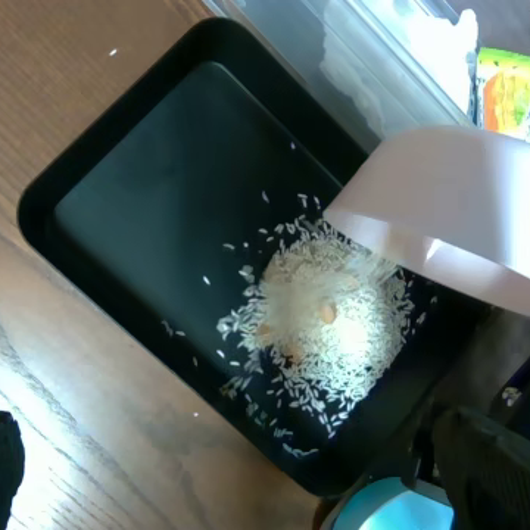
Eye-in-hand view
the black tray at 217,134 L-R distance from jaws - Left by 0.6 cm
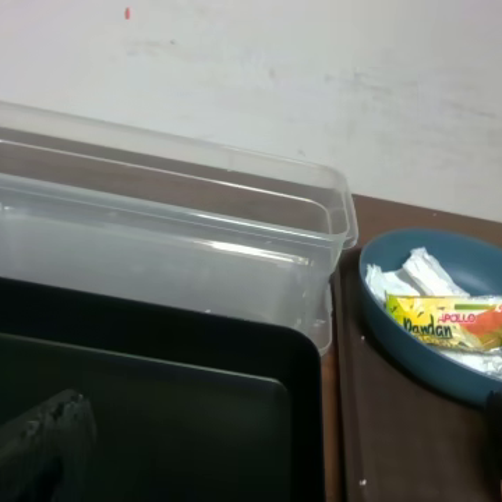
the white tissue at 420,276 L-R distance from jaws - Right by 11.9 cm
